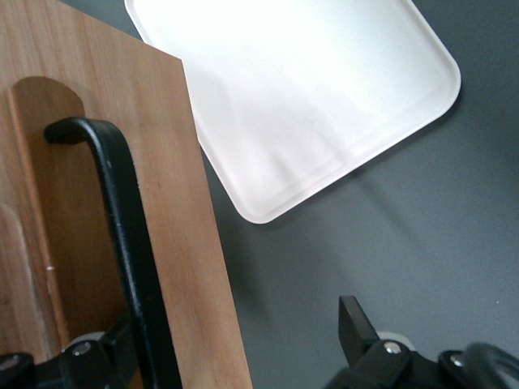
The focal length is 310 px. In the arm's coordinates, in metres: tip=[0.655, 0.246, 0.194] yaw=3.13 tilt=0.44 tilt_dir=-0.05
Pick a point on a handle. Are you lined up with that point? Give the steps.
Handle: pixel (122, 243)
Spot straight below the gripper: (337, 223)
Offset right in the image ≈ -0.018 m
Offset up in the image ≈ 0.041 m (as if seen from straight overhead; perspective puts the point's pixel below the landing spot)
Image right, in the arm's axes = (cos(yaw), sin(yaw)) = (cos(3.13), sin(3.13)) = (-1.000, 0.012)
Image up, in the arm's axes = (-sin(yaw), cos(yaw)) = (-0.012, -1.000)
Move = offset right * image right + offset up * image up = -0.018 * (-1.000, 0.012) + 0.041 * (-0.012, -1.000) = (0.018, -0.041) m
Target = tip + move = (0.655, 0.246) + (0.018, -0.041) = (0.673, 0.205) m
Distance to move = sqrt(0.018^2 + (-0.041)^2) = 0.045 m
Lined up (within 0.02 m)? 0.045 >= 0.02, so no
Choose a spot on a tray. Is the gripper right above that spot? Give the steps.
Tray: pixel (308, 98)
Spot straight below the gripper: (337, 223)
Offset right in the image ≈ -0.032 m
Offset up in the image ≈ 0.137 m
Image right, in the arm's axes = (cos(yaw), sin(yaw)) = (cos(3.13), sin(3.13)) = (-1.000, 0.012)
Image up, in the arm's axes = (-sin(yaw), cos(yaw)) = (-0.012, -1.000)
Move = offset right * image right + offset up * image up = -0.032 * (-1.000, 0.012) + 0.137 * (-0.012, -1.000) = (0.030, -0.137) m
Target = tip + move = (0.655, 0.246) + (0.030, -0.137) = (0.685, 0.109) m
Distance to move = sqrt(0.030^2 + (-0.137)^2) = 0.140 m
Lined up (within 0.02 m)? 0.140 >= 0.02, so no
